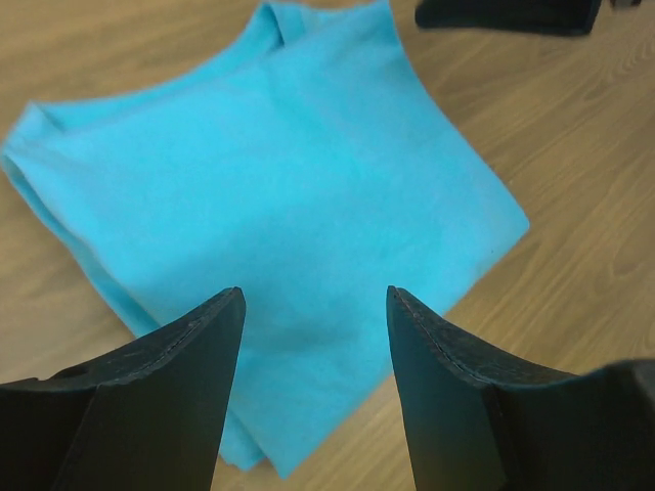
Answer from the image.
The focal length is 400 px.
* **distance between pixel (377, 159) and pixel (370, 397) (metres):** 0.15
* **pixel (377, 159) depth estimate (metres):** 0.26
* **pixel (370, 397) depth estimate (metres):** 0.25
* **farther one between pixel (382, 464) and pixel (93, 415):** pixel (382, 464)
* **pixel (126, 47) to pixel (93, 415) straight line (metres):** 0.24
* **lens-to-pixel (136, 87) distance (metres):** 0.23
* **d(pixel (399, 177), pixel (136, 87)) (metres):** 0.17
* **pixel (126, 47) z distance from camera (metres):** 0.23
